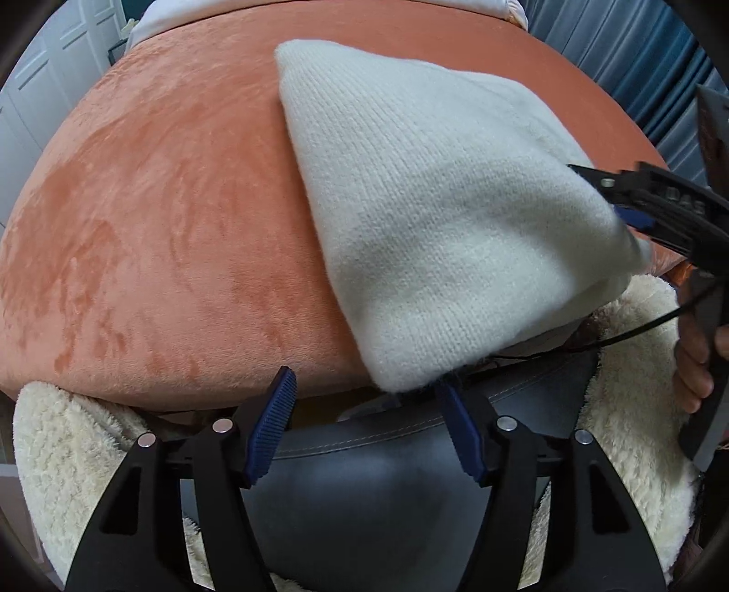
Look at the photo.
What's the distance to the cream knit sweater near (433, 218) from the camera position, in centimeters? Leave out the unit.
9.2
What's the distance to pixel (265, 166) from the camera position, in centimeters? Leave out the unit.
18.1
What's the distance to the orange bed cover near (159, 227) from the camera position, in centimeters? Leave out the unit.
15.5
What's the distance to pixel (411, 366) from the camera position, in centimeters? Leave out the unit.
9.9
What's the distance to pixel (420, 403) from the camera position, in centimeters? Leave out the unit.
17.7
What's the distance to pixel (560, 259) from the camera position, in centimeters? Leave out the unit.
9.9
